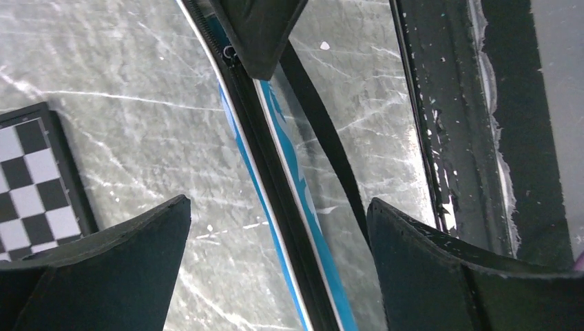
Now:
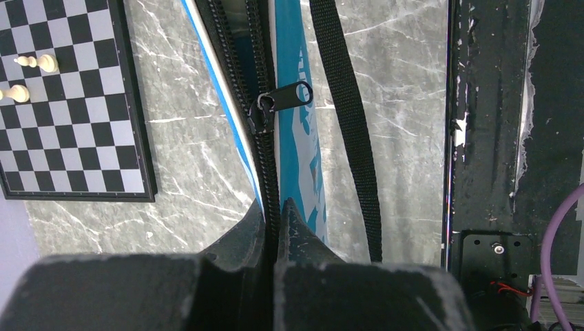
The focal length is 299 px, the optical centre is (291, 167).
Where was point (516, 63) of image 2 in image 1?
[485, 145]
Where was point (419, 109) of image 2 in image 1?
[404, 200]
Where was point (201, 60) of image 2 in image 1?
[165, 184]
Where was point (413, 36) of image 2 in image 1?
[383, 132]
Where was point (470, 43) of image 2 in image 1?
[439, 132]
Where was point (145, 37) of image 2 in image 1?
[96, 168]
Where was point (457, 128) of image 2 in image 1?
[445, 212]
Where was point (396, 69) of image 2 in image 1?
[373, 165]
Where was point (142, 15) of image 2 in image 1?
[90, 146]
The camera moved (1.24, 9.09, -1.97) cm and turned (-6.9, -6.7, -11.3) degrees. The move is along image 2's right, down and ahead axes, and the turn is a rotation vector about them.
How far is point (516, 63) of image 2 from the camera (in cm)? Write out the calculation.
In image 1: (485, 145)
Lens distortion: small
Without the rotation = (485, 145) rotated by (6.9, 6.7, 11.3) degrees = (545, 151)
Shift in y = 151 - 63 = 88 px
Pixels from centre = 151 - 167 = -16 px
Depth = (focal length * move down - pixels from centre * move ahead) / shift = (299 * 9.09 - (-16) * (-1.97)) / 88 = (2717.91 - 31.52) / 88 = 2686.39 / 88 = 30.5 cm
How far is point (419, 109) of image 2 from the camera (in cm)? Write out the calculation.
In image 1: (404, 200)
Lens distortion: small
Without the rotation = (404, 200) rotated by (6.9, 6.7, 11.3) degrees = (439, 191)
Shift in y = 191 - 109 = 82 px
Pixels from centre = 191 - 167 = 24 px
Depth = (focal length * move down - pixels from centre * move ahead) / shift = (299 * 9.09 - 24 * (-1.97)) / 82 = (2717.91 - (-47.28)) / 82 = 2765.19 / 82 = 33.7 cm
